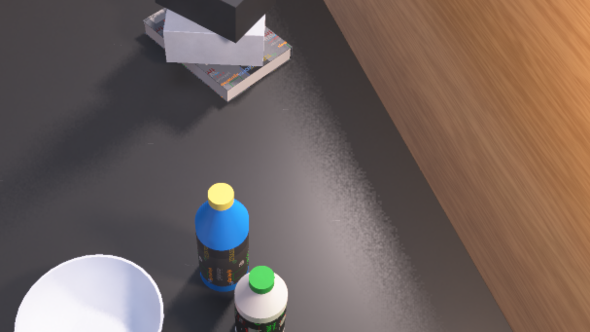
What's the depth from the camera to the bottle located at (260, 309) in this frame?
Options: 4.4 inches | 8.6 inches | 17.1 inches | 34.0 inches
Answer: 34.0 inches
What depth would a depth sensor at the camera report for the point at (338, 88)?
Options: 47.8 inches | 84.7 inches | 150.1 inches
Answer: 47.8 inches
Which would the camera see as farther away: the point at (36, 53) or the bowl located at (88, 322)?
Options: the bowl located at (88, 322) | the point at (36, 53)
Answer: the point at (36, 53)
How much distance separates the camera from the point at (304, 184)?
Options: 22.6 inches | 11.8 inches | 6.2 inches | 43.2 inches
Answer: 43.2 inches
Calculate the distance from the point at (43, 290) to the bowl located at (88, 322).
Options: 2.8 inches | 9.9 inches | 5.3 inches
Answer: 2.8 inches
